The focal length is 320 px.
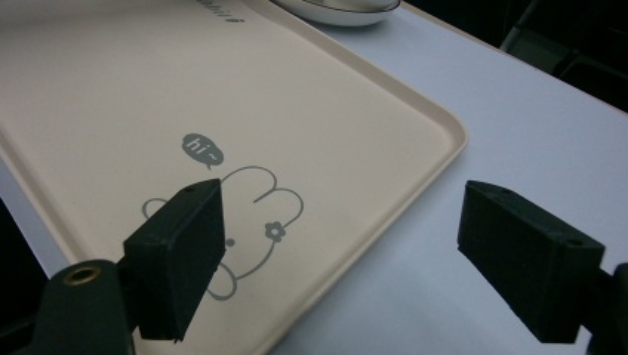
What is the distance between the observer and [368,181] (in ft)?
0.697

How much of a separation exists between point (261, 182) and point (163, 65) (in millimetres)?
140

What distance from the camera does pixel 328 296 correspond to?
0.512 ft

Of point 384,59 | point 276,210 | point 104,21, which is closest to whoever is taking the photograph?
point 276,210

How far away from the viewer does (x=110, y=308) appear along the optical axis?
0.054 m

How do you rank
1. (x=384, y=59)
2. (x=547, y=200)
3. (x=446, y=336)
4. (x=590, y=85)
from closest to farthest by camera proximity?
(x=446, y=336)
(x=547, y=200)
(x=384, y=59)
(x=590, y=85)

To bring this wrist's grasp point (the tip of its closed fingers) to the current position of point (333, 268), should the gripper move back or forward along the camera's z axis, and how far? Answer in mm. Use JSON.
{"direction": "forward", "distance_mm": 52}

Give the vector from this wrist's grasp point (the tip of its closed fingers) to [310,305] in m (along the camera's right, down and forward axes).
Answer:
(-0.010, 0.051, 0.032)

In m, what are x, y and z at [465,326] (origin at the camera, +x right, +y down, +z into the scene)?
(0.076, 0.075, 0.160)

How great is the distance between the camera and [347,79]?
0.294 meters

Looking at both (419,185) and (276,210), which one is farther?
(419,185)

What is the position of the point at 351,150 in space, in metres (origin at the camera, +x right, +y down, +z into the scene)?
(0.027, -0.019, 0.229)

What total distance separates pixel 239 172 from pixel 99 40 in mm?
180

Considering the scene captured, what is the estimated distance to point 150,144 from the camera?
0.645 ft

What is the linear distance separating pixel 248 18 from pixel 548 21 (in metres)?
1.802

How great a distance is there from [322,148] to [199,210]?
0.495ft

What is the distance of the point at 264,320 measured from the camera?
14.1 cm

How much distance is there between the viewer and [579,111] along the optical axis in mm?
351

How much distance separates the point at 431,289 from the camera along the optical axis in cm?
17.0

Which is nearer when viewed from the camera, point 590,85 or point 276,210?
point 276,210

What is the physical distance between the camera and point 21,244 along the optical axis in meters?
0.143

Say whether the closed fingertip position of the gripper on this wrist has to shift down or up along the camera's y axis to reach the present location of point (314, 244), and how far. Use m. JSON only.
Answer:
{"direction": "down", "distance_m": 0.030}

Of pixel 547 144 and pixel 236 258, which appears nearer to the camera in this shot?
pixel 236 258

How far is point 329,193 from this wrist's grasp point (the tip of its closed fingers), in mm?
86

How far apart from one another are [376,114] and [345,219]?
0.114 metres

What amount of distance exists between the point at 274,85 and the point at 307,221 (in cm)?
13.4

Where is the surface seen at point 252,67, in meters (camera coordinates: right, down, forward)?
(-0.052, -0.094, 0.276)
